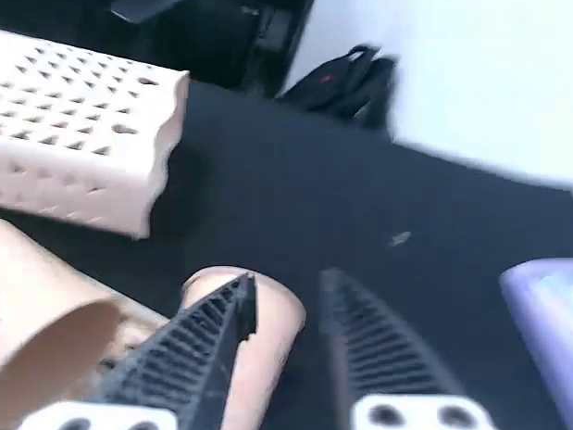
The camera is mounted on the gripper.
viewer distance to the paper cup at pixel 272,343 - 8.7in
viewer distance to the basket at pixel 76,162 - 10.2in
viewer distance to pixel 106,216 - 11.3in
